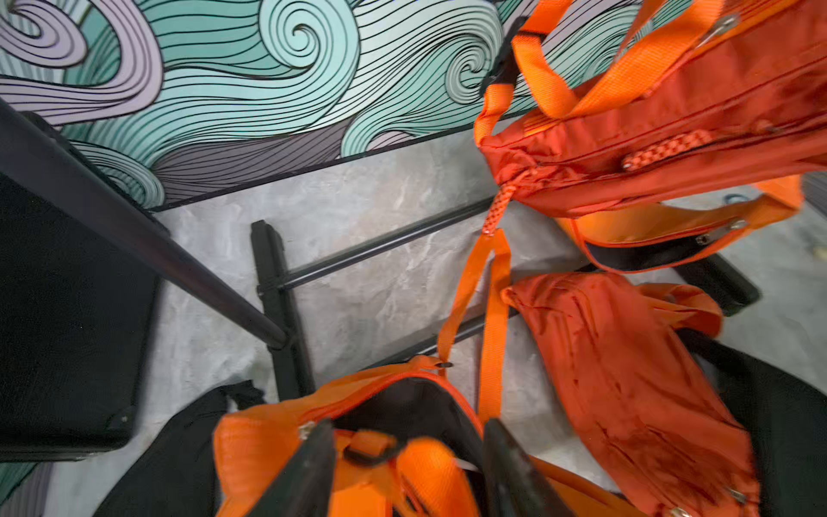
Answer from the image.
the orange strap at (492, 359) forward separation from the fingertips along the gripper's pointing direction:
207 mm
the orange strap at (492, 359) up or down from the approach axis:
down
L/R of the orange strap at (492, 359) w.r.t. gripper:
right
